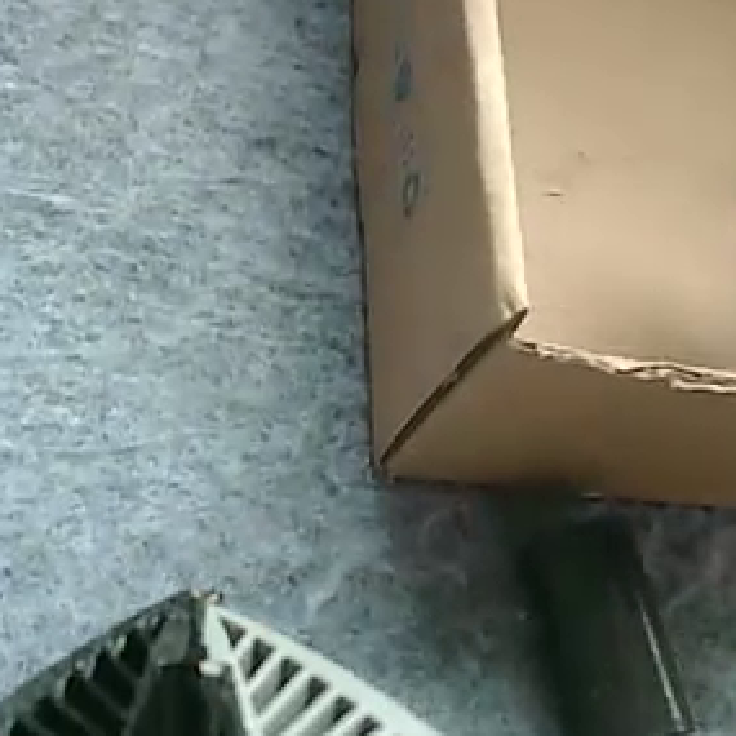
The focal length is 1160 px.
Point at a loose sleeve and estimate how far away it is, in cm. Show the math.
Pixel: (608, 639)
Edge pixels: (547, 651), (656, 618)
Size in the image = √((656 - 547)² + (651 - 618)²) = 114 px
Real size ≈ 1.7 cm
Depth = focal length × real size / size in the image = 1160 × 1.7 / 114 = 17.3 cm
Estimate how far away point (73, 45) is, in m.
0.219
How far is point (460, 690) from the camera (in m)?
0.184
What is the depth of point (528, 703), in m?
0.186
